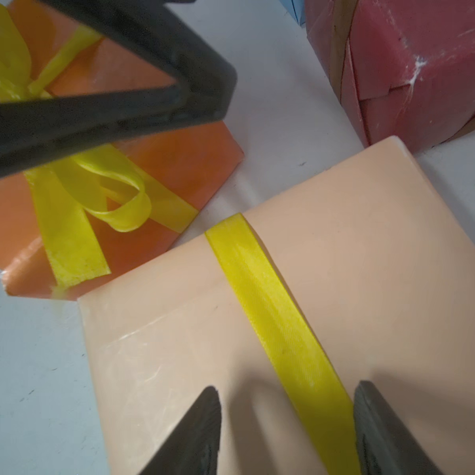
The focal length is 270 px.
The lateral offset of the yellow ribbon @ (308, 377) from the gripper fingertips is 0.012 m to the right.
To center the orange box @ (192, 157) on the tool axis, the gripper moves 0.050 m to the left and 0.060 m up.
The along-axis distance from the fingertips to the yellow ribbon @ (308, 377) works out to 0.010 m.
